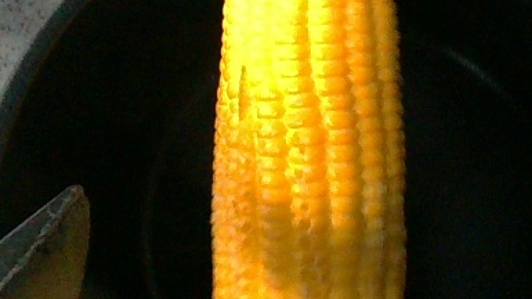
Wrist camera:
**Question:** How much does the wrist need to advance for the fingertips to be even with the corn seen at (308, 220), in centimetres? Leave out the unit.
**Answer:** 1.7

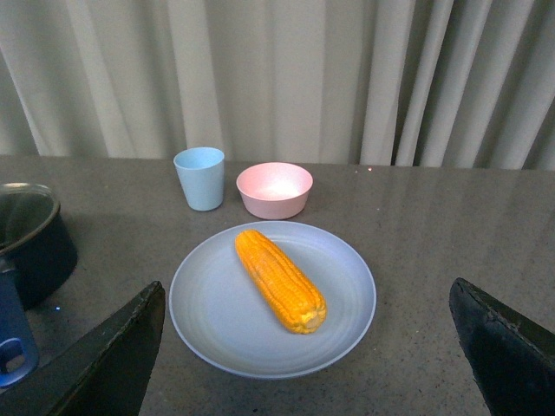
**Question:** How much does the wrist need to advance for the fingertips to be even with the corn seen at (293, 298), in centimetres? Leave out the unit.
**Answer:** 17.6

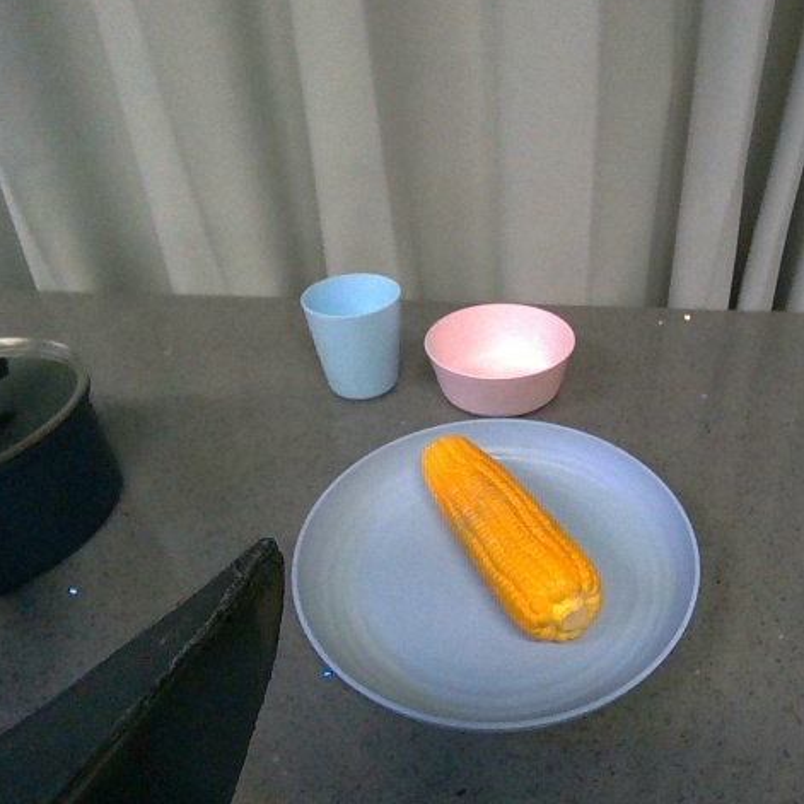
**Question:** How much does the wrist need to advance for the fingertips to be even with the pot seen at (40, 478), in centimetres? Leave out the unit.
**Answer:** 23.8

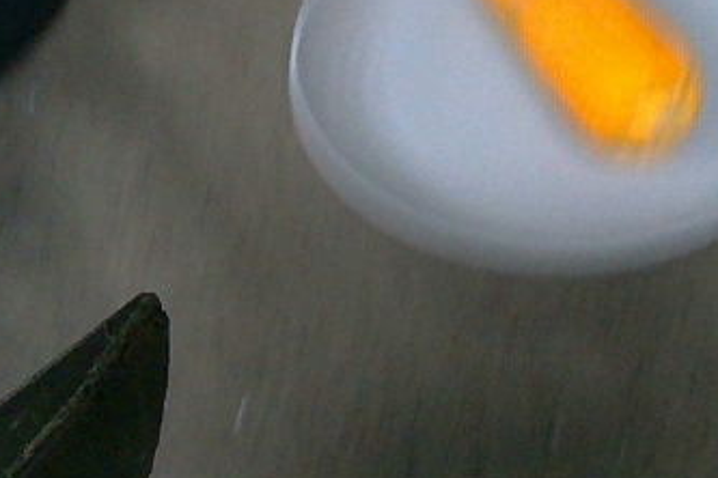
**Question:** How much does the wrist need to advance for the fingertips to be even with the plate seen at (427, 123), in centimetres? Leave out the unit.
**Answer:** 23.7

